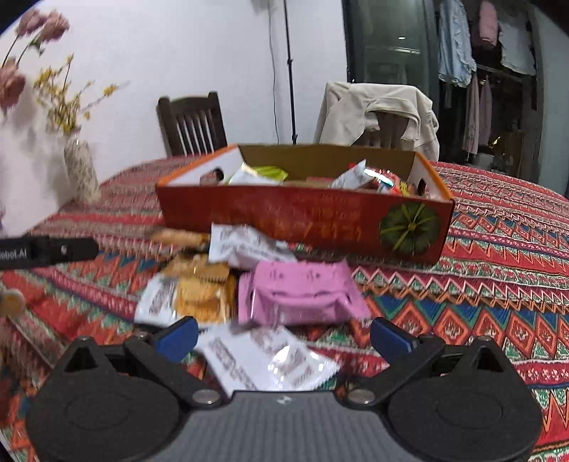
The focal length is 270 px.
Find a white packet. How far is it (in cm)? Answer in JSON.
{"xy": [240, 246], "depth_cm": 23.2}
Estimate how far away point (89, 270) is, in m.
0.271
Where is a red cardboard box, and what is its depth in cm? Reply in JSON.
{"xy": [352, 222], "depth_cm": 24.0}
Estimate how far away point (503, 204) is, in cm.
36.6
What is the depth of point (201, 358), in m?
0.170
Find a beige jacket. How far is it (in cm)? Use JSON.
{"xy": [354, 109], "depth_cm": 102.1}
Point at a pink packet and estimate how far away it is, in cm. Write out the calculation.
Pixel: (291, 292)
Opposite edges: (238, 293), (360, 293)
Span in the image = 360 − 238 = 122 px
Real span ≈ 9.0 cm
Depth = focal length × real span ÷ span in the image = 270 × 9.0 ÷ 122 = 19.9 cm
